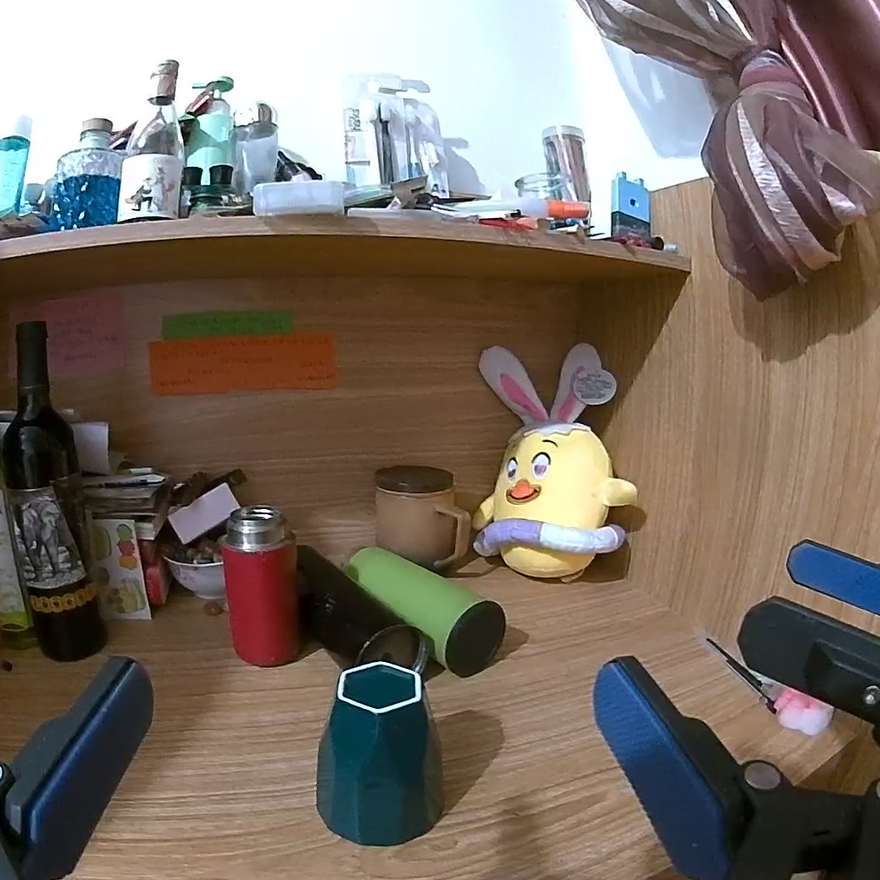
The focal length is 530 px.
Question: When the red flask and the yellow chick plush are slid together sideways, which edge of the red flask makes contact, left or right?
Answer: Right.

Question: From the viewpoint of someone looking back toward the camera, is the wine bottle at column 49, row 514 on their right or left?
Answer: Right.

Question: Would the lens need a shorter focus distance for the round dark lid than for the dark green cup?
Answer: No.

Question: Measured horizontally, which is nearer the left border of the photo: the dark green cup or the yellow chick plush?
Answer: The dark green cup.

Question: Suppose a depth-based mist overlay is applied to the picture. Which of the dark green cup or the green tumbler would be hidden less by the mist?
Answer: The dark green cup.

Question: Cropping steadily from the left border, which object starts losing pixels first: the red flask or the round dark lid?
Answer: The red flask.

